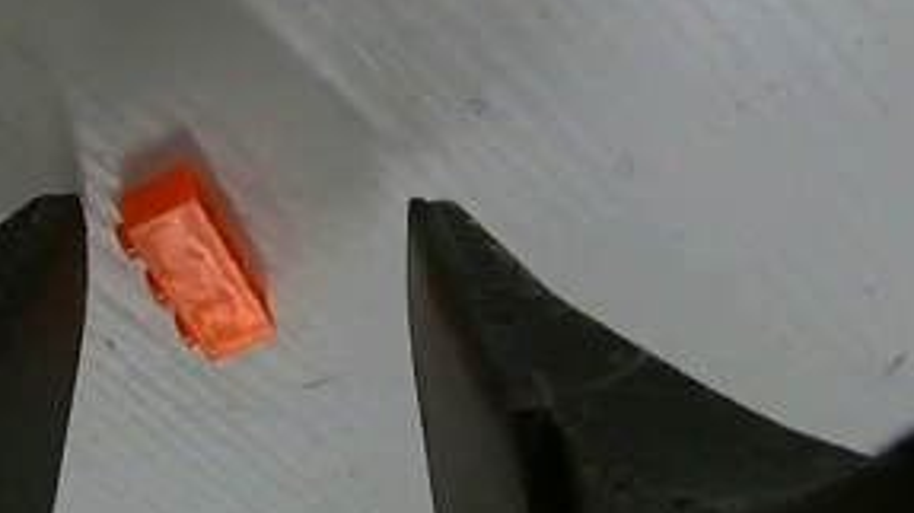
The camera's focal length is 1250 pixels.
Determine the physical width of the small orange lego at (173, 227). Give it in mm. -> 12
